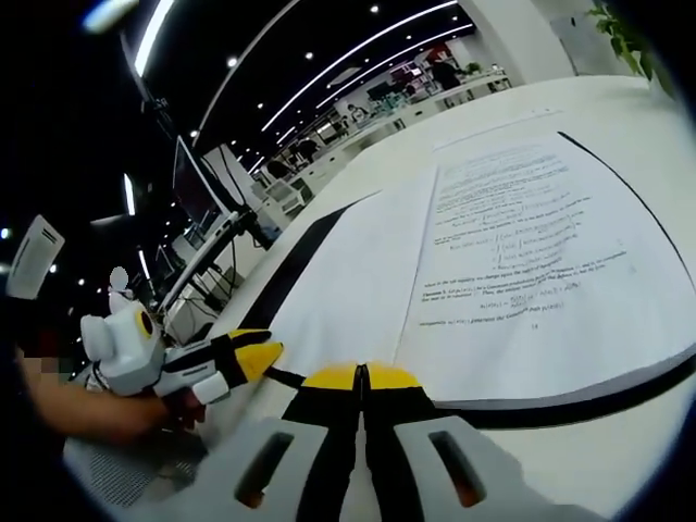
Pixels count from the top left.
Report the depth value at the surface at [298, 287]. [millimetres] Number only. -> 283
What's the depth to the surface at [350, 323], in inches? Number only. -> 7
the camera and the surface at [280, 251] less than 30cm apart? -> no
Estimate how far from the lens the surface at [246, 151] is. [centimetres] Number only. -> 475
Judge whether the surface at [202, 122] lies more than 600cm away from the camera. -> no
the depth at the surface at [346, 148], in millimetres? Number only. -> 2434
